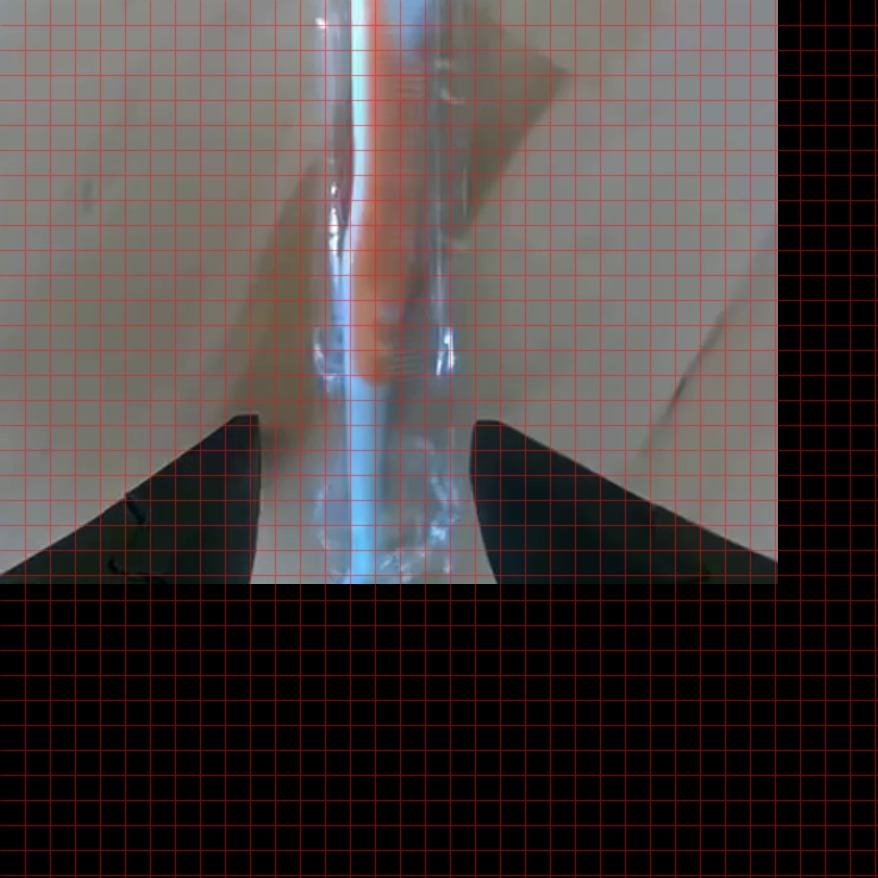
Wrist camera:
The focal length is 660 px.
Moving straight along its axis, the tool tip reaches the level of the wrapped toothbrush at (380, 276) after 12 millimetres.
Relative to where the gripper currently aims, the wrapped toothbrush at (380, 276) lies 3 millimetres right and 28 millimetres up.
